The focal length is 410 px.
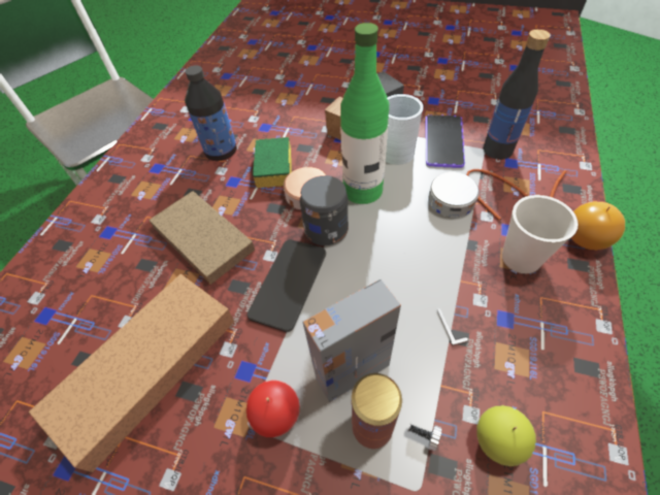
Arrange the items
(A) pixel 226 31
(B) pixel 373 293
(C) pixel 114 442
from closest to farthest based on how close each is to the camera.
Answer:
1. (B) pixel 373 293
2. (C) pixel 114 442
3. (A) pixel 226 31

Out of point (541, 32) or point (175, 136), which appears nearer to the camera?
point (541, 32)

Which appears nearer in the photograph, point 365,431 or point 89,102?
point 365,431

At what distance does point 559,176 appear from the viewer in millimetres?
763

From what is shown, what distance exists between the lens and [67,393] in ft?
1.738

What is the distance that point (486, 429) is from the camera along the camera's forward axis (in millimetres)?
474

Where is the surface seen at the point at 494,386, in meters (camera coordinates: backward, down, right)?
(-0.549, 0.188, 0.223)

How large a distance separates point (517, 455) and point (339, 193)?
0.415 meters

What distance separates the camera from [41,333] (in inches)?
24.81

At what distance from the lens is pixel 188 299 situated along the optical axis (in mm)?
604

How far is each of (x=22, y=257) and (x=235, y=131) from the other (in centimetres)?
47.1

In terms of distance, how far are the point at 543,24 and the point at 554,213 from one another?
78.6 cm

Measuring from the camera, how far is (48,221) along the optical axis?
76.9 cm

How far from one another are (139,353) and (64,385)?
99 mm

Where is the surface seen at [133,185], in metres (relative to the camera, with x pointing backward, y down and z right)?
(-0.816, -0.125, -0.395)

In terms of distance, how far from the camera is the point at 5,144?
2.289 metres

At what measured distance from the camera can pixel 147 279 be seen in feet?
2.228

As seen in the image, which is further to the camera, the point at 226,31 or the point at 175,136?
the point at 226,31

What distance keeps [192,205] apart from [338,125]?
336 mm

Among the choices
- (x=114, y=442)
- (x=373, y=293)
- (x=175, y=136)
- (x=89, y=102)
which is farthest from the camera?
(x=89, y=102)

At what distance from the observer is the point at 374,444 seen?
1.595ft

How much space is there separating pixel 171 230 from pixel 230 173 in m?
0.181

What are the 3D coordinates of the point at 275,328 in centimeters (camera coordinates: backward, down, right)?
(-61.0, 12.2, -8.1)
